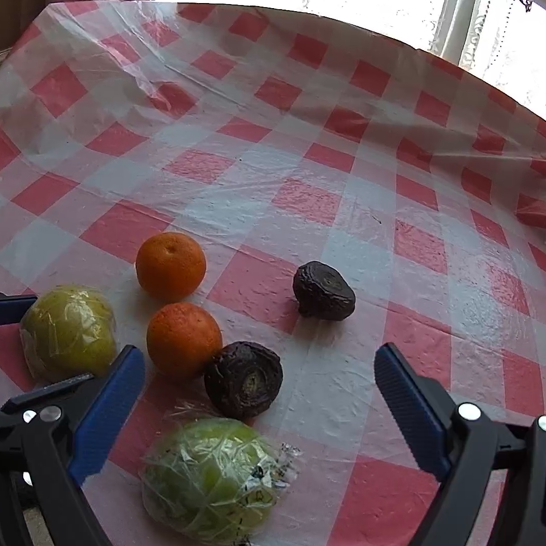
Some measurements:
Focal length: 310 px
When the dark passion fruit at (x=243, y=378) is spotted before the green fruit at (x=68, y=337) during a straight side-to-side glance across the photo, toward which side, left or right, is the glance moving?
left
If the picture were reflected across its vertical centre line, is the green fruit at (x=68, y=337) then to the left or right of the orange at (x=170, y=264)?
right
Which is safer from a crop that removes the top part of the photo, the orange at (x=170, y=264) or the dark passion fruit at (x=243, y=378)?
the dark passion fruit
